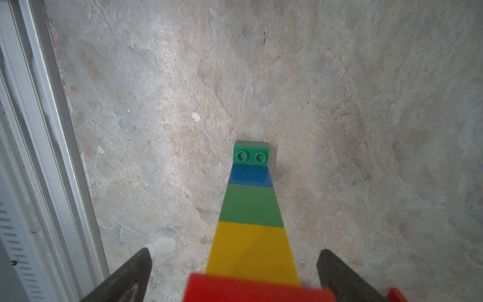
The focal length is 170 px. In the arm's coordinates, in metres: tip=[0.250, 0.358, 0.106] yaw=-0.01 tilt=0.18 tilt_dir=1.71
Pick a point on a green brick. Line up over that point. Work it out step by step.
Green brick: pixel (250, 152)
Where the gripper would land: (238, 183)
Error right in the picture ≈ 0.011 m
Error up in the picture ≈ 0.037 m
Picture right, in the arm's axes = (cos(yaw), sin(yaw)) = (cos(-0.01), sin(-0.01)) = (1.000, -0.010)
Picture up, in the arm's axes = (-sin(yaw), cos(yaw)) = (0.010, 1.000)
Move = error right × picture right + error up × picture up = 0.011 × (1.000, -0.010) + 0.037 × (0.010, 1.000) = (0.011, 0.037) m
Target = tip + move = (0.250, 0.358) + (0.011, 0.037) = (0.261, 0.395) m
Distance to move = √(0.011² + 0.037²) = 0.039 m
Lined up before moving (within 0.02 m)? 0.039 ≥ 0.02, so no
